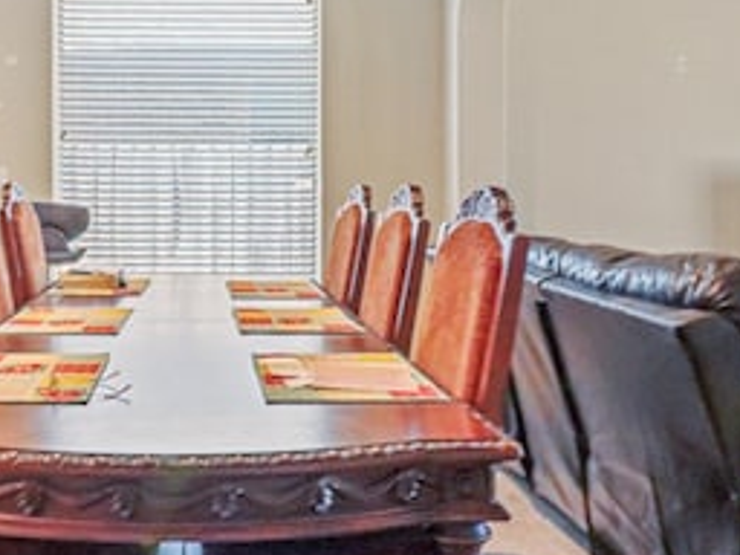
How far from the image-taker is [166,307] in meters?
2.85

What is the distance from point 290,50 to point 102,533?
3.94 metres

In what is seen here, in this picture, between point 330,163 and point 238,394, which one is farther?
point 330,163

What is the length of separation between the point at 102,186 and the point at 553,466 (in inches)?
110

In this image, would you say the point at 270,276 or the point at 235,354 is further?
the point at 270,276

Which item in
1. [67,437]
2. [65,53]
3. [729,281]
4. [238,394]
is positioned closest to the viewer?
[67,437]

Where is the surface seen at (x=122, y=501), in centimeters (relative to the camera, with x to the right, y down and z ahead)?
(-38, 34, 147)

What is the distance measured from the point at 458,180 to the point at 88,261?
6.58 ft

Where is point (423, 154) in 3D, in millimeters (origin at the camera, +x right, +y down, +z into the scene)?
(273, -670, 5296)

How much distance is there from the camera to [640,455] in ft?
8.57

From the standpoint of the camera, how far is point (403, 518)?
160cm

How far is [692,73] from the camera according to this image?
5.44m

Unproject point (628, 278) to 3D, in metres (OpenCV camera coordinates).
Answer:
(0.60, -0.01, 2.50)

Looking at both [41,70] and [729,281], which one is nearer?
[729,281]

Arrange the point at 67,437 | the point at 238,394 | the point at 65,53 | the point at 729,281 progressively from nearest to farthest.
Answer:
the point at 67,437
the point at 238,394
the point at 729,281
the point at 65,53

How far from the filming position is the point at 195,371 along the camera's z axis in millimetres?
2028

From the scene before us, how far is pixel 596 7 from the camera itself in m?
5.27

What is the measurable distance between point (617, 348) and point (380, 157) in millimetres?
2925

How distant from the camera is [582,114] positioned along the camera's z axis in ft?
17.4

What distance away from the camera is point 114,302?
2937 mm

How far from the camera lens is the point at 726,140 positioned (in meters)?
5.50

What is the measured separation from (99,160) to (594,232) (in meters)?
2.64

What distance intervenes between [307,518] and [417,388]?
1.54 ft
